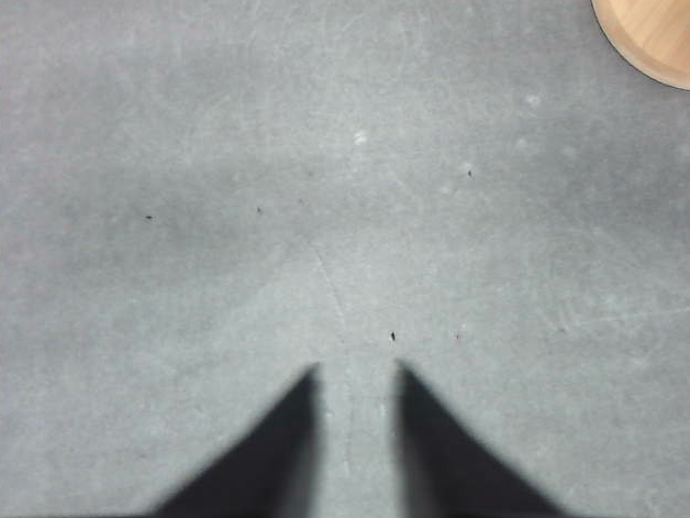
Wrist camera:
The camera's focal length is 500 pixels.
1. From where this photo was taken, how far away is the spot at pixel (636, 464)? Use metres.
0.324 m from the camera.
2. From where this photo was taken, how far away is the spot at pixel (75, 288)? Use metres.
Roughly 0.335 m.
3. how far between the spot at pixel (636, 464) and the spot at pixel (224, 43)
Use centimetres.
Close to 39.9 cm.
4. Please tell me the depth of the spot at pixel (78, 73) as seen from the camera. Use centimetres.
Close to 35.3 cm.
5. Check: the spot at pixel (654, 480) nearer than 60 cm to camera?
Yes
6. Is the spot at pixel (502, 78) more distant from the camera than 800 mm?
No
